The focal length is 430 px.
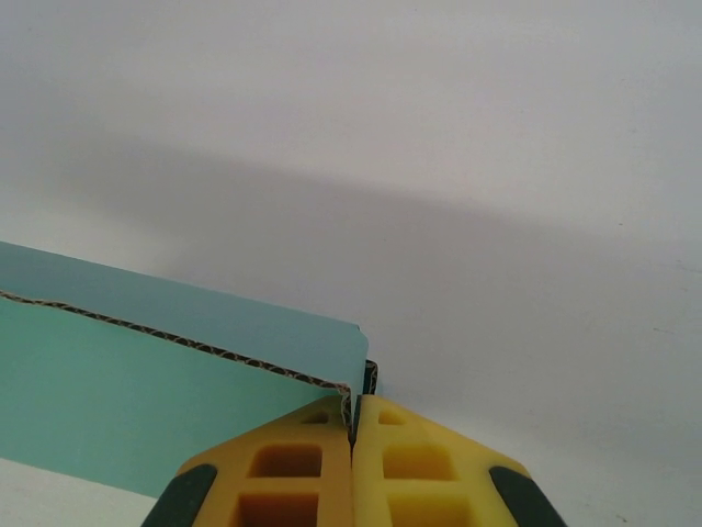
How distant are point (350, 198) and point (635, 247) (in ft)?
0.482

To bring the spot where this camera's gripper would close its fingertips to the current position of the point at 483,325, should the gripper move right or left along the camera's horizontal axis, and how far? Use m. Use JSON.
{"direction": "right", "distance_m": 0.061}

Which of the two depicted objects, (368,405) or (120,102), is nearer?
(368,405)

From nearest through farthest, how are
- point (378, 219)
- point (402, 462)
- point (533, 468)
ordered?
1. point (402, 462)
2. point (533, 468)
3. point (378, 219)

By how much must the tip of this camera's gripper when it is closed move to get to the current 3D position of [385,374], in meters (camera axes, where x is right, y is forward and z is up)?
(0.014, 0.112, -0.018)

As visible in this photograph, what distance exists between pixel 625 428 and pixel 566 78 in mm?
190

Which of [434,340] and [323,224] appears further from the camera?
[323,224]

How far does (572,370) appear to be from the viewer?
0.632 ft

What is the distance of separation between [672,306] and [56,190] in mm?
363

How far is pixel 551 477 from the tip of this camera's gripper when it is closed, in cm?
13.1

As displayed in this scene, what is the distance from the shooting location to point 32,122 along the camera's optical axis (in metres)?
0.310

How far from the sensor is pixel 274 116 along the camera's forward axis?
10.76 inches

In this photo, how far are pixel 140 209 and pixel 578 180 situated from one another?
255mm

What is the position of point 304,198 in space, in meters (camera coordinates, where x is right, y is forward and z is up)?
(-0.028, 0.248, 0.037)

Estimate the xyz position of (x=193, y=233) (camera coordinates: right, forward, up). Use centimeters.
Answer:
(-9.5, 25.3, 1.8)

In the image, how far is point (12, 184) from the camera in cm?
29.2

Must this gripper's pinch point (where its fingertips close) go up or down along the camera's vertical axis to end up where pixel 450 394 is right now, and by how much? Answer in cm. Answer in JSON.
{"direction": "down", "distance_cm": 2.5}

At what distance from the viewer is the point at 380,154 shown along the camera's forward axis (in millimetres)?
250

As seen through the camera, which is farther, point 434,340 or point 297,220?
point 297,220

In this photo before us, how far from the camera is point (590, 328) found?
19.7cm

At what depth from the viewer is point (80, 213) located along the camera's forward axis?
0.896ft

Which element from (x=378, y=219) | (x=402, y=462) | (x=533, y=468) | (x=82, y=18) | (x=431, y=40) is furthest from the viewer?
(x=82, y=18)

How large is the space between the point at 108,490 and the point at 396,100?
0.263 meters

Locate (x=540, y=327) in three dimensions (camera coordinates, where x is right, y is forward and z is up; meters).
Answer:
(0.088, 0.201, -0.031)

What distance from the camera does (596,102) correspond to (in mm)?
238

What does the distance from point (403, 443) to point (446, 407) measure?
0.440 feet

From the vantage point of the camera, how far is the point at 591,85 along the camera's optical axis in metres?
0.243
